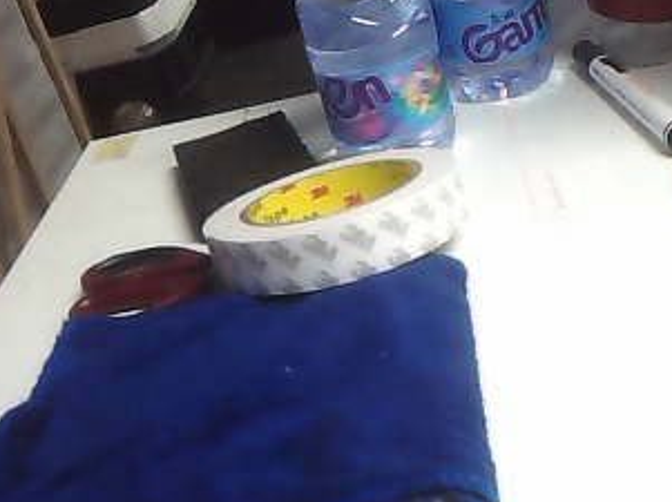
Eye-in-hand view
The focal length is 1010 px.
Q1. Determine the additional camera distance of the spot at (x=139, y=382) over the spot at (x=387, y=465). Reply in plain English.
A1. My estimate is 7.5 centimetres.

Q2. What's the z-distance of the point seen at (x=331, y=215) from the camera? Reply in plain English.
A2. I'd estimate 41.0 centimetres.

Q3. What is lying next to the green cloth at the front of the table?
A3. The cloth is blue; a roll of tape is beside it.

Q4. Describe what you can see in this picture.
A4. A white table holds a blue cloth, a white roll of tape with a yellow inner core, a dark red object, a flat black item, two clear plastic bottles with blue labels, and a marker.

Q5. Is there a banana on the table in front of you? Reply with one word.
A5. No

